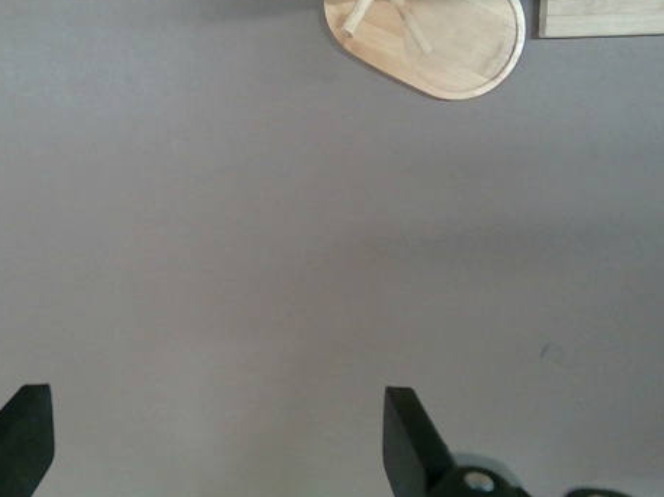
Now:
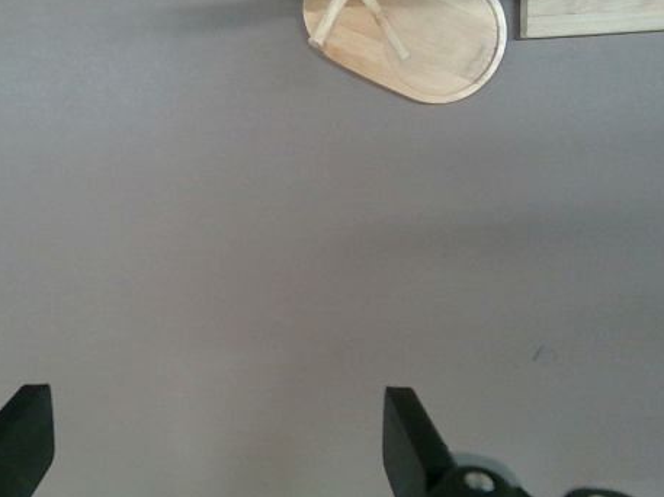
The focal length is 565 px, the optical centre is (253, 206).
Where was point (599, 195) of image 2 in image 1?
[610, 195]
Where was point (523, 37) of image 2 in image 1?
[541, 36]
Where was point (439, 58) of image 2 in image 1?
[457, 55]
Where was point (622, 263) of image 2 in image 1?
[631, 264]
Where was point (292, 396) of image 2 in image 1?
[300, 386]
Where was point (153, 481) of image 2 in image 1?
[159, 467]
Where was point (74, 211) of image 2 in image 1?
[90, 196]
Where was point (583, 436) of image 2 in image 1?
[586, 434]
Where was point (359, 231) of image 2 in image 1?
[372, 225]
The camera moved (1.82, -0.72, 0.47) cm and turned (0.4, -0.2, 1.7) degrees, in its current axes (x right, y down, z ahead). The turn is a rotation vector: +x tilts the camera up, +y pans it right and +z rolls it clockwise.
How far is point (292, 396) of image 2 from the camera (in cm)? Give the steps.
Same point in image 1: (300, 386)
Lens distortion: small
Without the rotation = (300, 386) rotated by (-0.4, 0.2, -1.7) degrees = (307, 389)
Shift in x = 307 - 292 = 15 px
Pixels from centre = 307 - 253 = 54 px
Depth = (focal length * move right - pixels from centre * move ahead) / shift = (565 * 1.82 - 54 * 0.47) / 15 = (1028.3 - 25.38) / 15 = 1002.92 / 15 = 66.9 cm
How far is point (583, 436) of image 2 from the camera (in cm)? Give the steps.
Same point in image 1: (586, 434)
Lens distortion: small
Without the rotation = (586, 434) rotated by (-0.4, 0.2, -1.7) degrees = (596, 429)
Shift in x = 596 - 583 = 13 px
Pixels from centre = 596 - 253 = 343 px
Depth = (focal length * move right - pixels from centre * move ahead) / shift = (565 * 1.82 - 343 * 0.47) / 13 = (1028.3 - 161.21) / 13 = 867.09 / 13 = 66.7 cm
